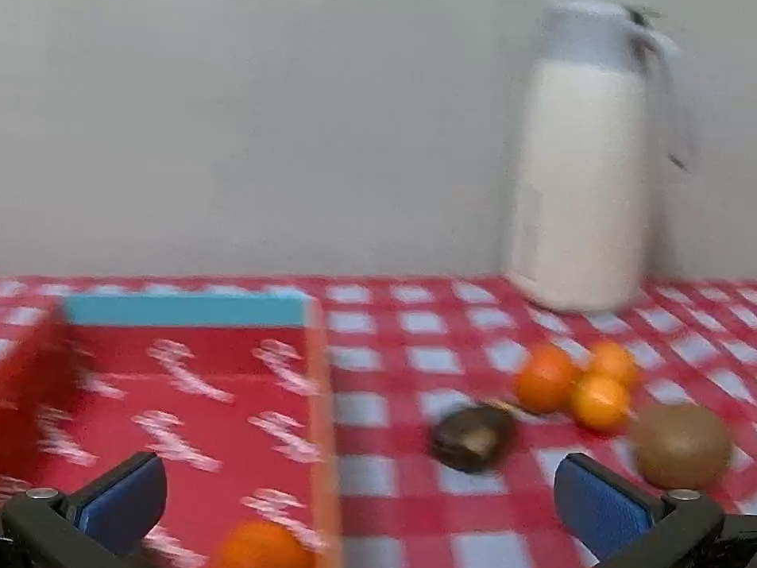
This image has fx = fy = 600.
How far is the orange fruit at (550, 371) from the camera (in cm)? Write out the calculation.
Physical size ≈ 4.3 cm
Edges: (530, 412), (562, 348)
Size in pixels = √((562 - 530)² + (412 - 348)²) = 72 px
Distance = focal length · physical size / size in pixels = 600 · 4.3 / 72 = 35.8 cm
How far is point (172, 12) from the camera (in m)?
0.505
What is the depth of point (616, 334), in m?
0.455
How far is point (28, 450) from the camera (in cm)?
28.5
